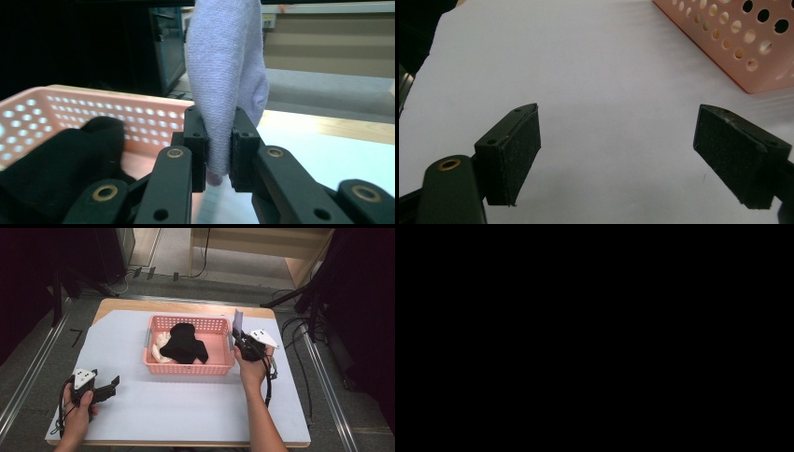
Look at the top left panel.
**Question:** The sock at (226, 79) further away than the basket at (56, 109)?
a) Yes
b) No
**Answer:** b

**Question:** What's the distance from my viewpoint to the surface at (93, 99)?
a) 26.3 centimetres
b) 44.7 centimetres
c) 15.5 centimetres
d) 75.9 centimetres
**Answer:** a

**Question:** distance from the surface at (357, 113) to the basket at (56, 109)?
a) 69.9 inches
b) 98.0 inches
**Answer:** a

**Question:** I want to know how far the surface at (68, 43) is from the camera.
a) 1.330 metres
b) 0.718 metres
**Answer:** a

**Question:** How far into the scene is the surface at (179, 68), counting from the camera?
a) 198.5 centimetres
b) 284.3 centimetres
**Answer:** a

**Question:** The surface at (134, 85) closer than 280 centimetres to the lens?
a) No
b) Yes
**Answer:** b

